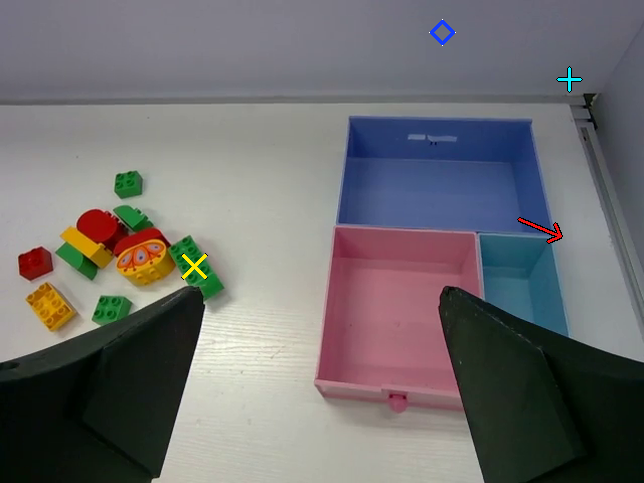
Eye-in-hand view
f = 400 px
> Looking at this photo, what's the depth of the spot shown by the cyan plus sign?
23 inches
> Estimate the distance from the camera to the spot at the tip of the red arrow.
19 inches
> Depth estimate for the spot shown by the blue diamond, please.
22 inches
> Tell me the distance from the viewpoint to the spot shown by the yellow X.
18 inches
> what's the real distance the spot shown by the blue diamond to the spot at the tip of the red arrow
13 inches
